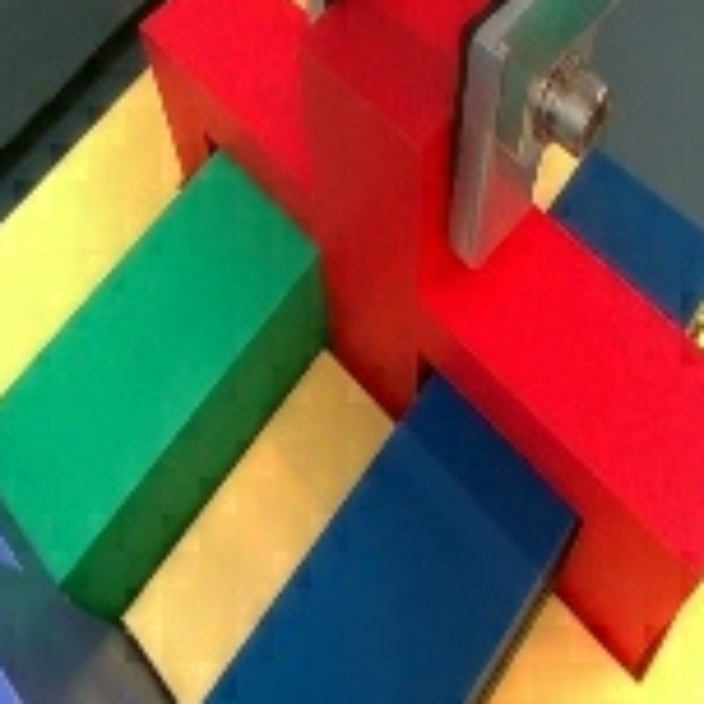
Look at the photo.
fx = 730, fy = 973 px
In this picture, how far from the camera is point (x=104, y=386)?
16.7 cm
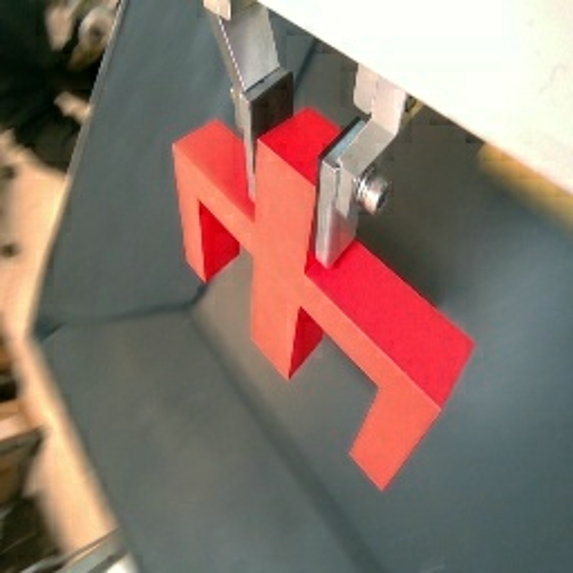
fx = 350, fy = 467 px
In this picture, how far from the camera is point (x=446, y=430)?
37.6 cm
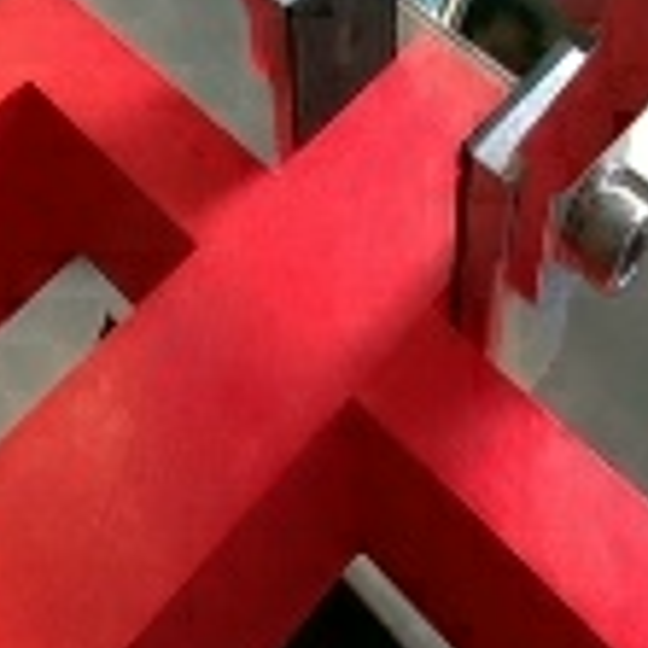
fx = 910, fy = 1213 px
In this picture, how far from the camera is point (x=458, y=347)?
12.0 cm
